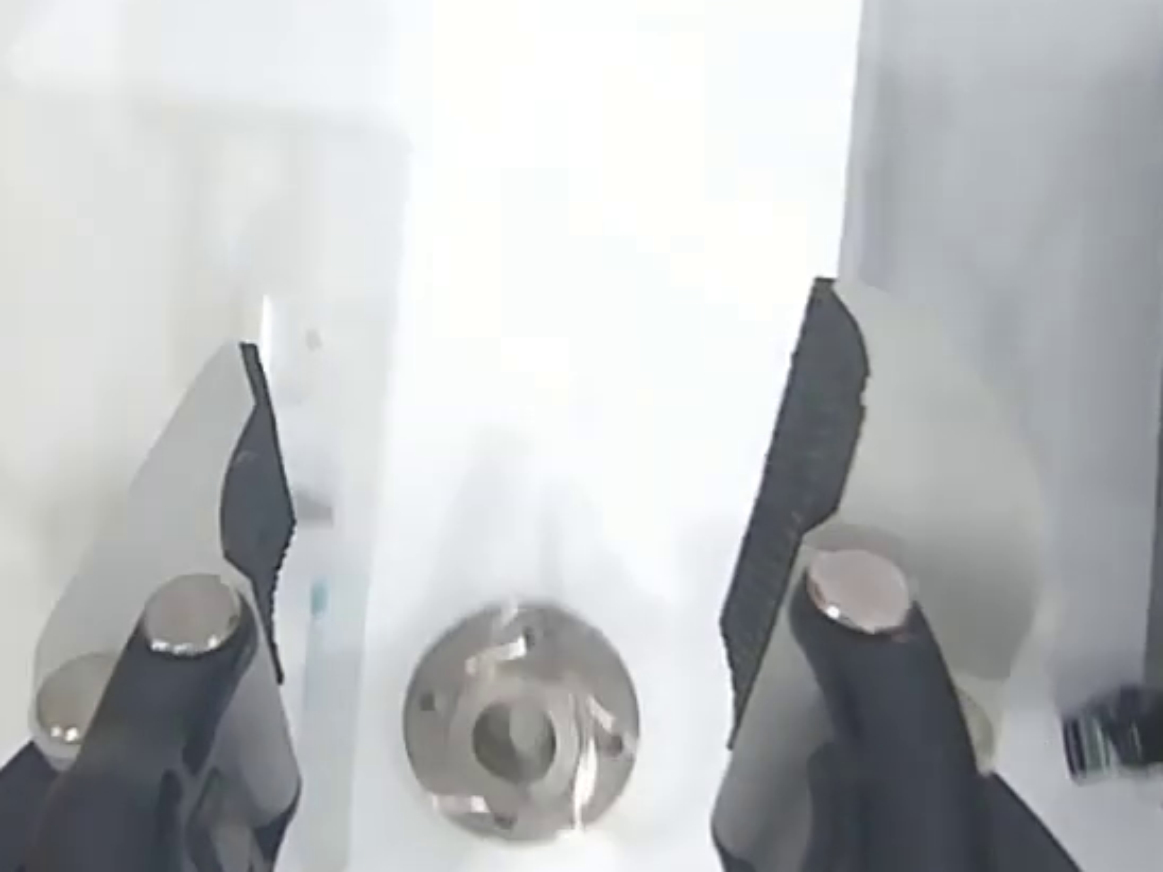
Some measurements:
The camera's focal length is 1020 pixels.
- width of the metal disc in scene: 5.7 cm.
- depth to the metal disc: 24.3 cm.
